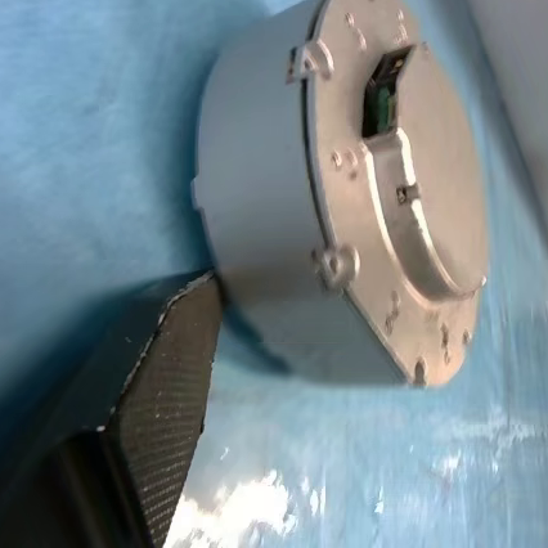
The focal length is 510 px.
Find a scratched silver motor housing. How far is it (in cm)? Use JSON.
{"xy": [347, 232], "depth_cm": 8.8}
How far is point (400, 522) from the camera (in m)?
0.157
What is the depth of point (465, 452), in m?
0.218
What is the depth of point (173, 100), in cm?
10.1
